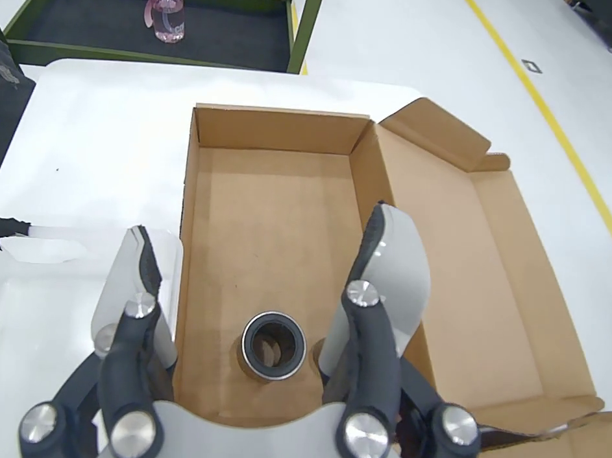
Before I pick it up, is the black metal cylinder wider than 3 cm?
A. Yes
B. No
A
